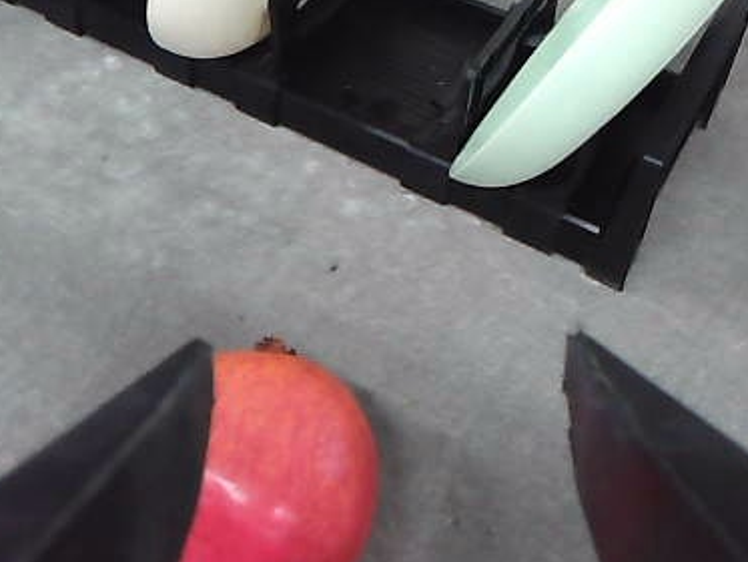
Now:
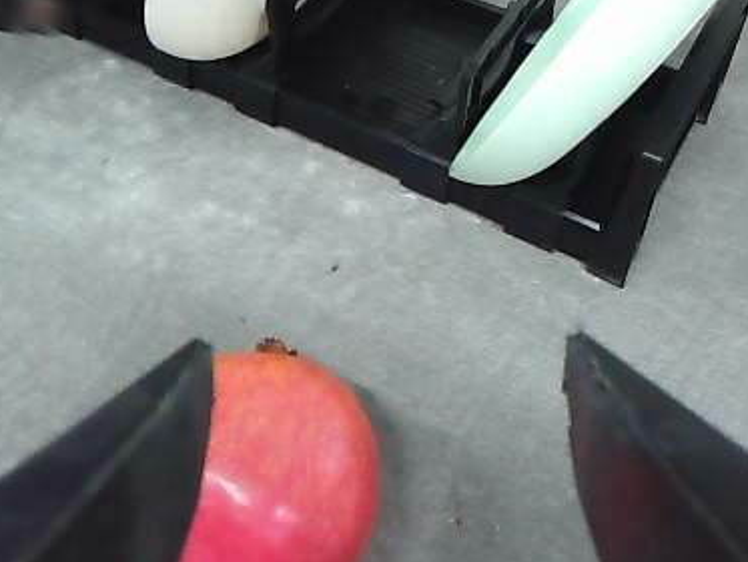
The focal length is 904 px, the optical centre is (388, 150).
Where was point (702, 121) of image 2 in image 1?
[703, 125]
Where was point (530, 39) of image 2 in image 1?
[531, 41]
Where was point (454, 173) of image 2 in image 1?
[454, 175]
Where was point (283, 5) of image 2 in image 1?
[285, 4]
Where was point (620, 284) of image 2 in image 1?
[619, 287]
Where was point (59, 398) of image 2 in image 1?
[56, 395]
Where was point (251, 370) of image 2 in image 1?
[250, 369]
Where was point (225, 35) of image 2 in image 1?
[226, 34]
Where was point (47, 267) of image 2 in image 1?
[46, 264]
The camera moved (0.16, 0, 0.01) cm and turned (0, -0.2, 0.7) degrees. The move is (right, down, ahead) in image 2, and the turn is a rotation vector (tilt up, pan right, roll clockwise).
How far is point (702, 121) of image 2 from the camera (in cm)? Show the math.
Match in image 1: (703, 125)
Lens distortion: small
With the camera's turn undone = (703, 125) rotated by (0, 0.2, -0.7) degrees = (706, 121)
Disparity in x = 706 - 702 = 4 px, too small to triangulate
Depth by eye ~ 42.8 cm
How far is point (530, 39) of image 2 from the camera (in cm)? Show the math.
Match in image 1: (531, 41)
Lens distortion: small
With the camera's turn undone = (531, 41) rotated by (0, 0.2, -0.7) degrees = (533, 39)
Disparity in x = 533 - 530 = 3 px, too small to triangulate
Depth by eye ~ 39.7 cm
